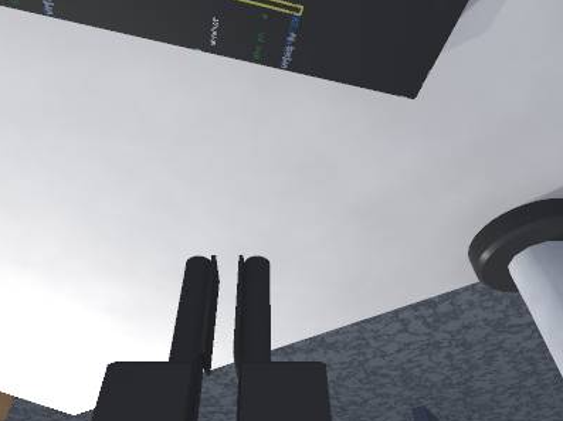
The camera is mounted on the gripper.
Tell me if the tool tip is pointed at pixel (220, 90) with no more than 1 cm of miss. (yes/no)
No.
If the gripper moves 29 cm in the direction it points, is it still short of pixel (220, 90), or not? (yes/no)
No.
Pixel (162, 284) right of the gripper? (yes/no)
No.
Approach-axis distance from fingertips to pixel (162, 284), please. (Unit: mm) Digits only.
140
